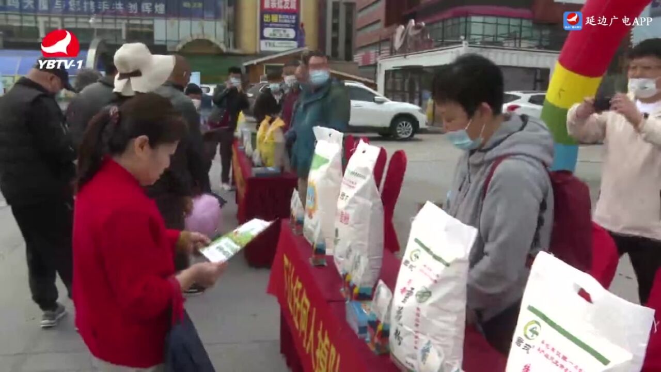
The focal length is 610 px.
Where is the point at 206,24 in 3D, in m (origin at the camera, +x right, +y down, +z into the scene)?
(-5.84, -7.59, 28.66)

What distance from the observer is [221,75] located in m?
28.0

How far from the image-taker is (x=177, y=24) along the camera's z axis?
93.3 feet

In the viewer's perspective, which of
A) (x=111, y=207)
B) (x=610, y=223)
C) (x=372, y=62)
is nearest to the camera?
(x=111, y=207)

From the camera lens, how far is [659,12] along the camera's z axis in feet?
26.4

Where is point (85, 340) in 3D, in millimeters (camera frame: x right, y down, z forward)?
(-657, 413, 1635)

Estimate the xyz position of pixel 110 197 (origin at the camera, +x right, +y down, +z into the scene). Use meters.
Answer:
(-0.52, 0.03, 1.45)

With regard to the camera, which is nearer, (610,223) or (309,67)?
(610,223)

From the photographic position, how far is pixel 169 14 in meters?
28.7

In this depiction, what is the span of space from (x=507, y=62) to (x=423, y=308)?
51.6ft

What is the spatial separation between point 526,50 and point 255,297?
46.7 feet

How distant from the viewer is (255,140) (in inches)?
208

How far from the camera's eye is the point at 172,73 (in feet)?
12.7

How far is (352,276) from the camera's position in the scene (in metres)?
1.82

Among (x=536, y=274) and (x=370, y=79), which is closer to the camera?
(x=536, y=274)

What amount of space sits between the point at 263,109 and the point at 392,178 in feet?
11.4

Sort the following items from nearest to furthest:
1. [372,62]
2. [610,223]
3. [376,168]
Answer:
1. [376,168]
2. [610,223]
3. [372,62]

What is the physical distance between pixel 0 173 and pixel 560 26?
20.1 m

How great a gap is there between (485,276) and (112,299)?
935mm

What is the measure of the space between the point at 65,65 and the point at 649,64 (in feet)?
9.82

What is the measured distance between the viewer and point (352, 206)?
180 cm

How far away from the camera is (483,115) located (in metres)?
1.61

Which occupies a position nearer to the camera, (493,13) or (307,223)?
(307,223)
